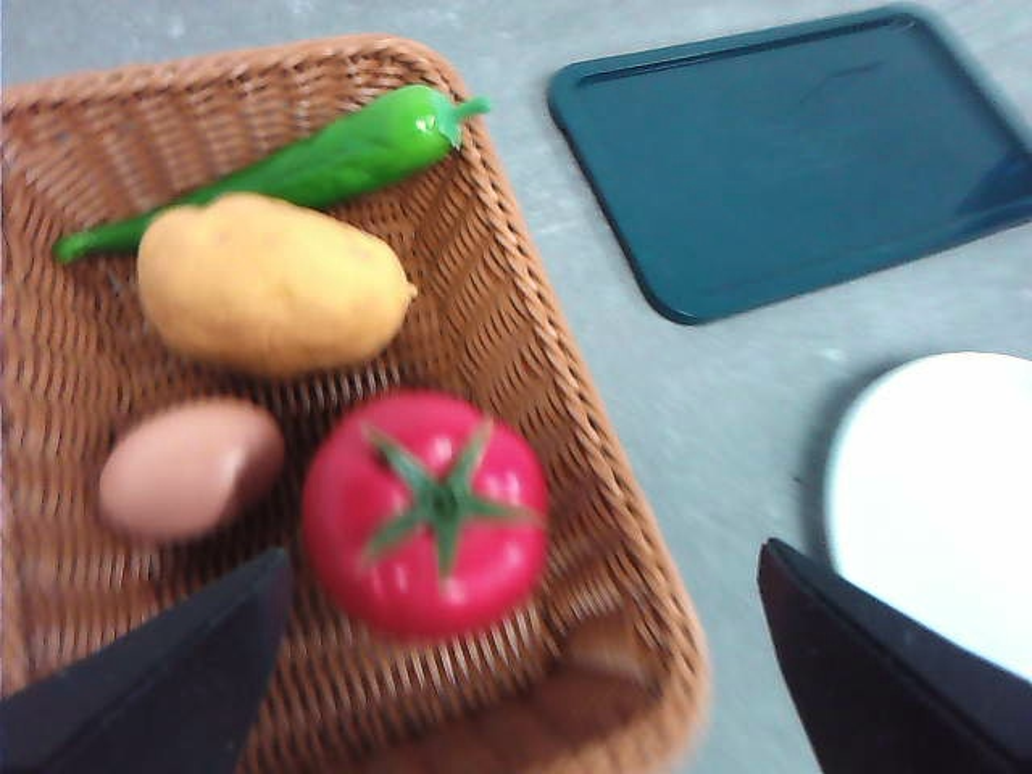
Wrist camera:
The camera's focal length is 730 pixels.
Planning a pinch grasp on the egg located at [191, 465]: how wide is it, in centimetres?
Approximately 4.2 cm
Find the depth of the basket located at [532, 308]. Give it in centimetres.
Approximately 27.1 cm
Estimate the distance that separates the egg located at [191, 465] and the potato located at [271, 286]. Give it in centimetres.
Approximately 6.6 cm
